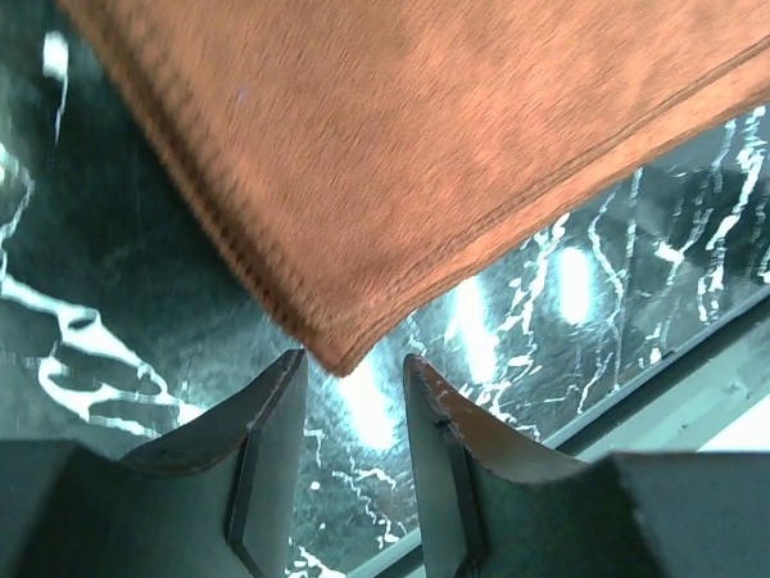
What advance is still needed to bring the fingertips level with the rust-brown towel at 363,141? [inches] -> about 1.7in
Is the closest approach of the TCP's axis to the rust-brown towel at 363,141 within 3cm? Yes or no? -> no
